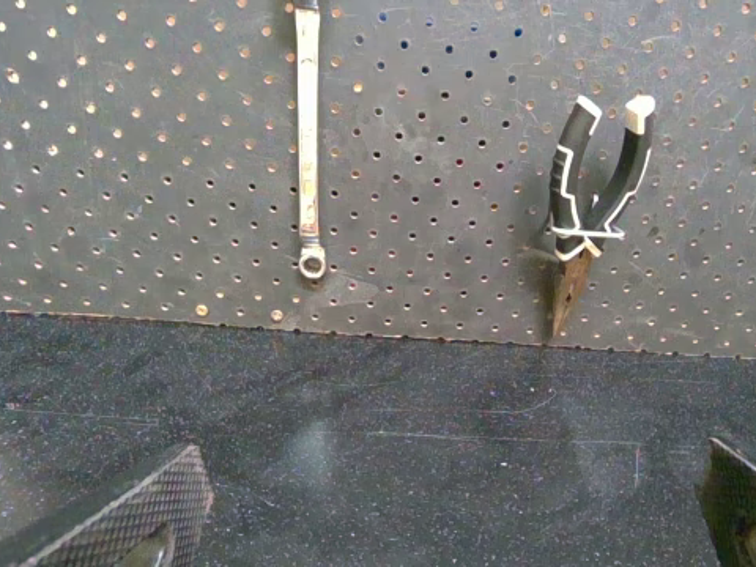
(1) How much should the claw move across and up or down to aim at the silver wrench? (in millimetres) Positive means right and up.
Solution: (-90, +77)
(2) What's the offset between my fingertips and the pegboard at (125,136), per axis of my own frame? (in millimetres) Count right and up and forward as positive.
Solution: (-207, +18, +232)
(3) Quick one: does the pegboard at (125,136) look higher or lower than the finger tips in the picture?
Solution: higher
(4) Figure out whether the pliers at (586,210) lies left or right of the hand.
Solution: right
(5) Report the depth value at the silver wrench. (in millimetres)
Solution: 280
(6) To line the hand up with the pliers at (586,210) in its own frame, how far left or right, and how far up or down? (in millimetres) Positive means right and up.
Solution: (+80, -33)
